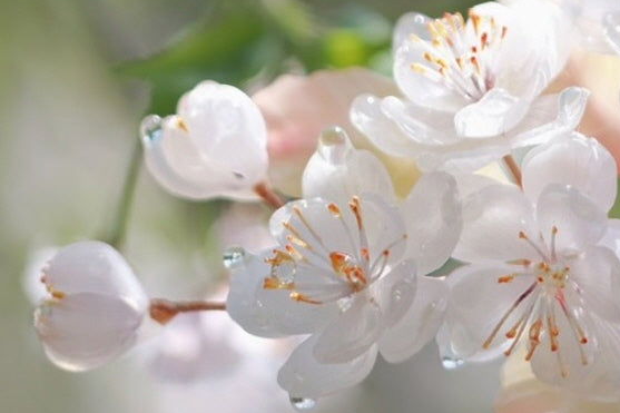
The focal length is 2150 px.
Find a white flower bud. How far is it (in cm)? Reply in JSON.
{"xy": [208, 145], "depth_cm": 20.8}
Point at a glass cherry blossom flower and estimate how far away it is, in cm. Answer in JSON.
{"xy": [347, 269], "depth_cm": 19.4}
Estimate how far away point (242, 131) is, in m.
0.207
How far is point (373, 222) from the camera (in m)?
0.193
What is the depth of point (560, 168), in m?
0.193
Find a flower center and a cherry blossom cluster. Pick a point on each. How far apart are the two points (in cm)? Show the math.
Flower center: pixel (539, 304), depth ≈ 19.6 cm
Cherry blossom cluster: pixel (520, 199), depth ≈ 19.3 cm
Offset in the image plane ≈ 1.0 cm
Depth offset = 19.6 − 19.3 = 0.3 cm
Straight-line distance = √(offset in the image plane² + depth offset²) = √(1.0² + 0.3²) = 1.0 cm
